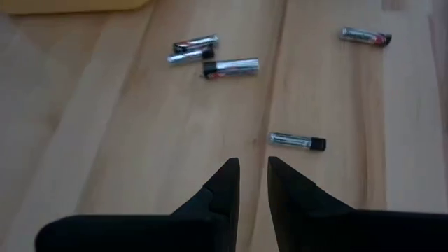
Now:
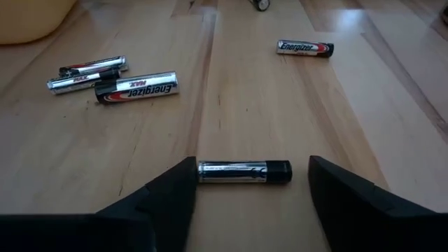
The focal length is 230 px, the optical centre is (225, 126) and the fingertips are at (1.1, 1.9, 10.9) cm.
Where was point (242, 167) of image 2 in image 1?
[296, 140]
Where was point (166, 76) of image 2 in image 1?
[251, 62]
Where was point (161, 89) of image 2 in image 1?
[247, 72]
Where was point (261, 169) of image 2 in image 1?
[307, 142]
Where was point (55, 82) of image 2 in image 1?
[173, 57]
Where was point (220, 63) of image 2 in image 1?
[290, 45]
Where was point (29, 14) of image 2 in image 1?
out of view
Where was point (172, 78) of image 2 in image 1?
[255, 64]
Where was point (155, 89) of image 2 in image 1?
[242, 72]
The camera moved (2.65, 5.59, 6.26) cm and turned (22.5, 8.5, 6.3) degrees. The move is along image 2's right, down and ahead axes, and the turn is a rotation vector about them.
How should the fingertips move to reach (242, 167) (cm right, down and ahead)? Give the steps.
Same point in image 1: (296, 140)
Lens distortion: small
With the camera's turn undone = (296, 140) rotated by (-22.5, -8.5, -6.3) degrees = (271, 229)
Parallax in y = 229 - 167 = 62 px
Pixels from centre = 229 - 126 = 103 px
Depth = (focal length × move down - pixels from centre × move ahead) / parallax = (230 × 5.59 - 103 × 6.26) / 62 = (1285.7 - 644.78) / 62 = 640.92 / 62 = 10.3 cm
Right of the camera = (x - centre x) × depth / focal length = (242 - 225) × 10.3 / 230 = 0.8 cm
Down from the camera = (y - centre y) × depth / focal length = (167 - 126) × 10.3 / 230 = 1.8 cm
Offset = (right, down, depth) - fingertips = (0.8, 1.8, 10.3) - (1.1, 1.9, 10.9) = (-0.3, -0.1, -0.6) cm
If I closed now, would that point be between the fingertips? yes
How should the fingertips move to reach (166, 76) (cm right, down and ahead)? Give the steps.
Same point in image 1: (251, 62)
Lens distortion: small
With the camera's turn undone = (251, 62) rotated by (-22.5, -8.5, -6.3) degrees = (214, 154)
Parallax in y = 154 - 76 = 78 px
Pixels from centre = 154 - 126 = 28 px
Depth = (focal length × move down - pixels from centre × move ahead) / parallax = (230 × 5.59 - 28 × 6.26) / 78 = (1285.7 - 175.28) / 78 = 1110.42 / 78 = 14.2 cm
Right of the camera = (x - centre x) × depth / focal length = (166 - 225) × 14.2 / 230 = -3.6 cm
Down from the camera = (y - centre y) × depth / focal length = (76 - 126) × 14.2 / 230 = -3.1 cm
Offset = (right, down, depth) - fingertips = (-3.6, -3.1, 14.2) - (1.1, 1.9, 10.9) = (-4.7, -5.0, 3.3) cm
If I closed now, would that point be between the fingertips? no
